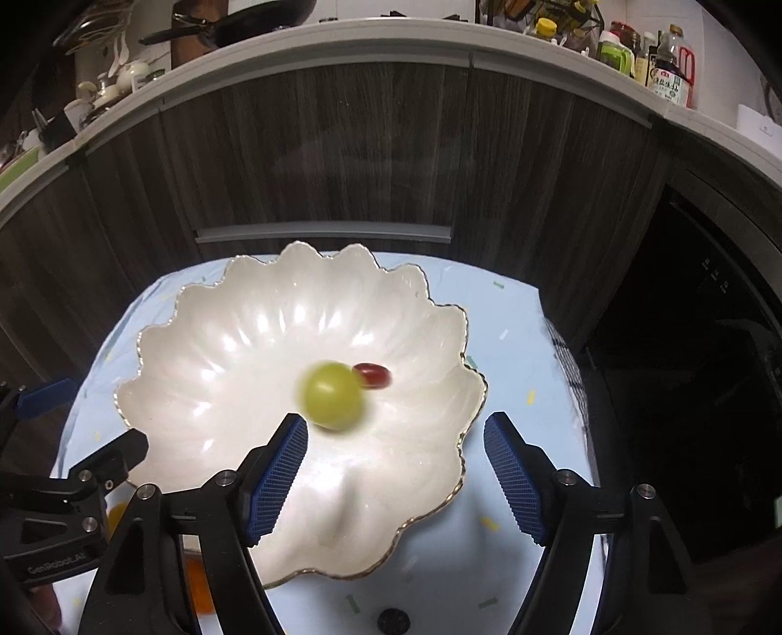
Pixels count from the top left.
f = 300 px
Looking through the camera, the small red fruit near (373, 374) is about 24 cm away.
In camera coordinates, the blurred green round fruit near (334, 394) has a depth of 20 cm.
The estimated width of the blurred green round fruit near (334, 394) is 5 cm.
